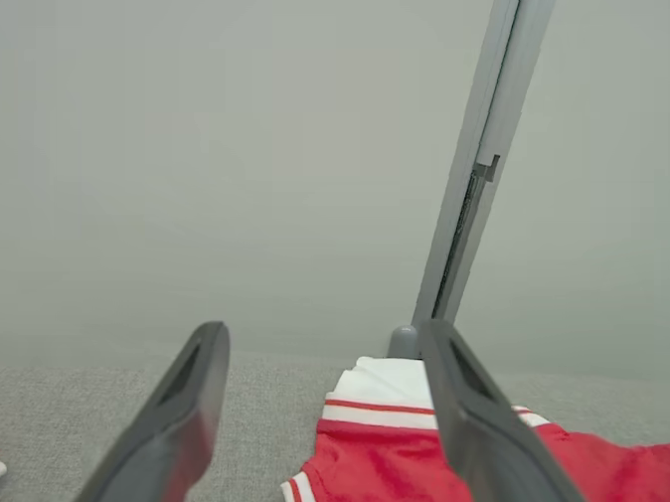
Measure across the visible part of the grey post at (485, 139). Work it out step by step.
Actual size ≈ 7.0 cm
Edges: (460, 132), (510, 147)
Size in the image = sqrt((510 - 460)^2 + (147 - 132)^2) = 52 px
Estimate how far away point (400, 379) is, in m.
0.333
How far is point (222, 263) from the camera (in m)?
0.673
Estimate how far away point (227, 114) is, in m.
0.587
